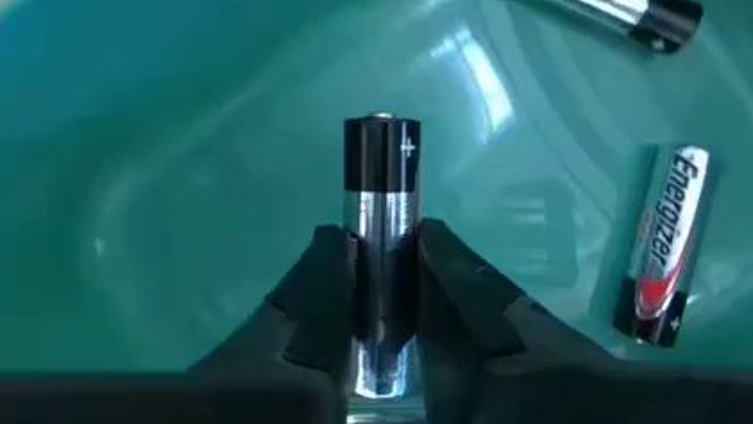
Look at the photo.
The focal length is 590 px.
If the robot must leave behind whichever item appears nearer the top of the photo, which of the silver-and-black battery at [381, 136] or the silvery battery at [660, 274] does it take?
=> the silvery battery
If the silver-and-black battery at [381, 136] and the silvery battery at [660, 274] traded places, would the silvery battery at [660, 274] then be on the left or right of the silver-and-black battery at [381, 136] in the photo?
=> left
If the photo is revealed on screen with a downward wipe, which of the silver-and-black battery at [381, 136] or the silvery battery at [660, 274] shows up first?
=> the silver-and-black battery
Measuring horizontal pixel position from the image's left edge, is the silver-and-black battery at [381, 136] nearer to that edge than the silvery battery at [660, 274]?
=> yes
